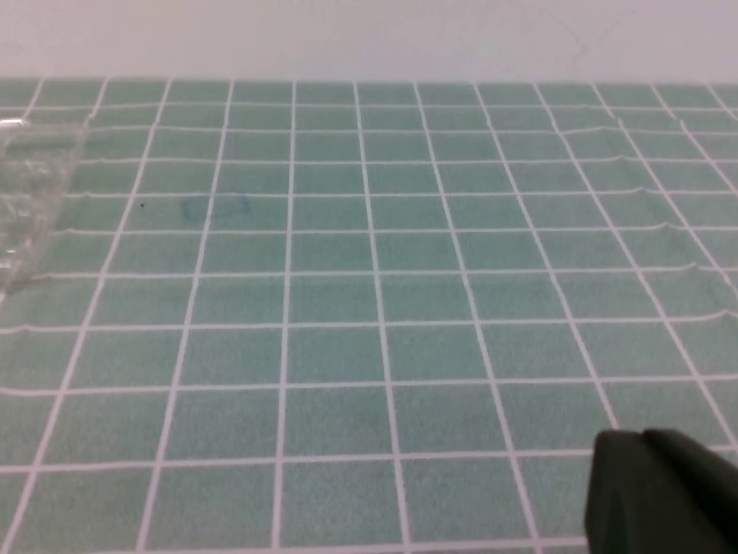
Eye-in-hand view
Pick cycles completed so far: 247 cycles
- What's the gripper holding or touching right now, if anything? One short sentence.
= The gripper doesn't appear to be holding or touching anything.
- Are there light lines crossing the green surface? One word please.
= Yes
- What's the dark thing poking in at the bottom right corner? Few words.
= Likely part of the gripper
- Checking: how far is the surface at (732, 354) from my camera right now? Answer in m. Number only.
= 0.359
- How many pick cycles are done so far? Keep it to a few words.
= 247 cycles
